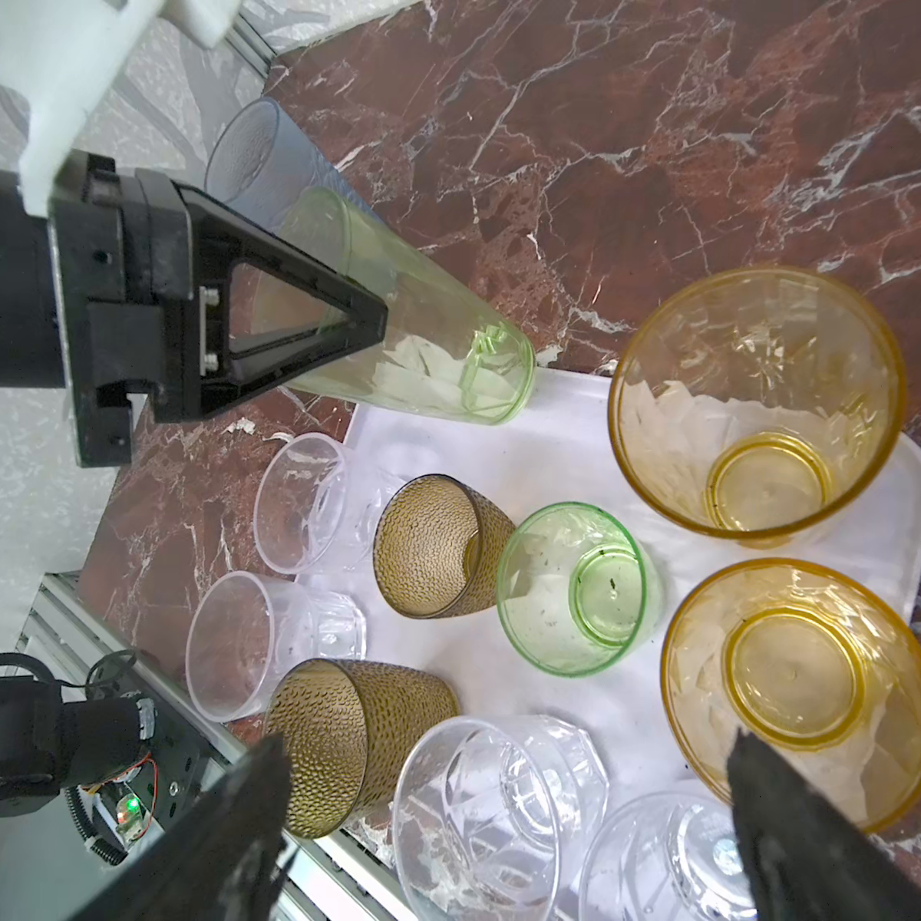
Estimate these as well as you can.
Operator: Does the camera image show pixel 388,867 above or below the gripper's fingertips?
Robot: below
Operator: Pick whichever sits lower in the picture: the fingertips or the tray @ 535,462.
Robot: the fingertips
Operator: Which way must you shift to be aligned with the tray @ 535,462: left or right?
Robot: right
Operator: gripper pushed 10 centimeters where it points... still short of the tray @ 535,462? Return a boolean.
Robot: true
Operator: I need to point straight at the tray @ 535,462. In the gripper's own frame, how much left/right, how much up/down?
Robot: right 1.8 centimeters; down 6.9 centimeters
